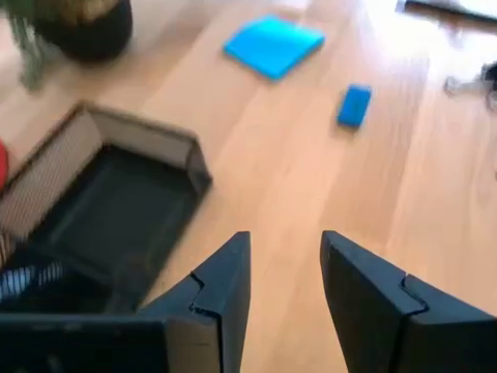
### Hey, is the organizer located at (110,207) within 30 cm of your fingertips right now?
Yep

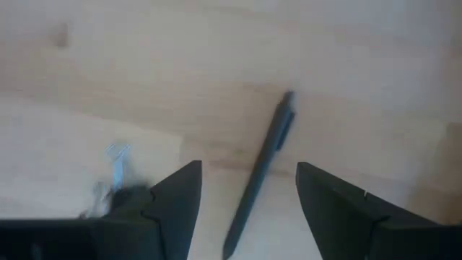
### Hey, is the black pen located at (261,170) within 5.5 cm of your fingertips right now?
Nope

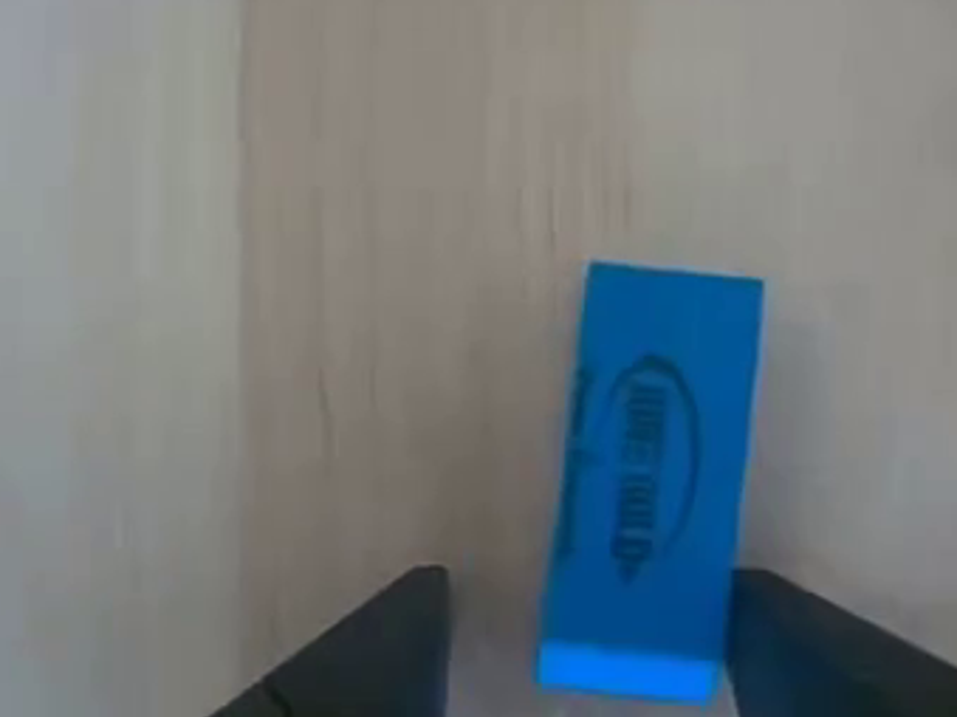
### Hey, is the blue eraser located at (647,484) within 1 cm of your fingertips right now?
Nope

